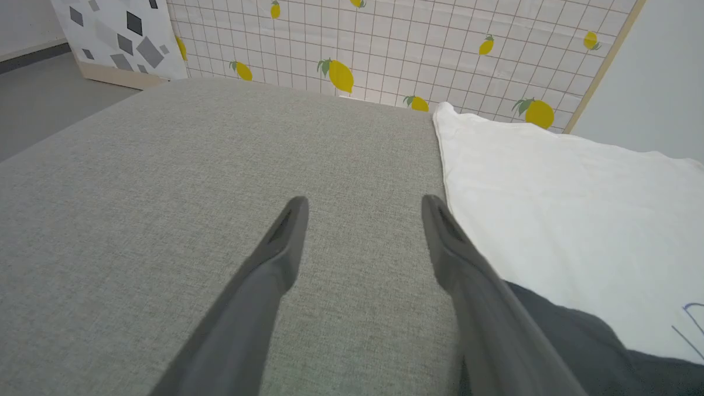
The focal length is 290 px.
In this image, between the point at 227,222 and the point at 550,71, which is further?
the point at 550,71

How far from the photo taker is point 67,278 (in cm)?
15.9

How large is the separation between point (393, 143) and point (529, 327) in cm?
24.5

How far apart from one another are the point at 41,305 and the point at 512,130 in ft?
1.440

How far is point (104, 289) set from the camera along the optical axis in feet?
0.516

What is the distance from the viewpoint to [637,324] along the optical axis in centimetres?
16.3

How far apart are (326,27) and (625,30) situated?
2.255 feet

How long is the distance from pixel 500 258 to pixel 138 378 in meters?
0.206

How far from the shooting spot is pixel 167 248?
0.181 m

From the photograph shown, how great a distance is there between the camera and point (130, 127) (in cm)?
28.7

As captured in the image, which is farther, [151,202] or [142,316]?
[151,202]

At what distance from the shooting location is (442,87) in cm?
76.5

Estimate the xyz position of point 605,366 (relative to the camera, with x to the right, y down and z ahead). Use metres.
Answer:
(0.125, 0.084, 0.140)

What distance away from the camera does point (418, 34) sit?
2.290ft

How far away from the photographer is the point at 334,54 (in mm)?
782

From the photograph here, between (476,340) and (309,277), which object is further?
(309,277)

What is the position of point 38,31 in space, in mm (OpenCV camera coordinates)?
(-1371, -723, 1150)
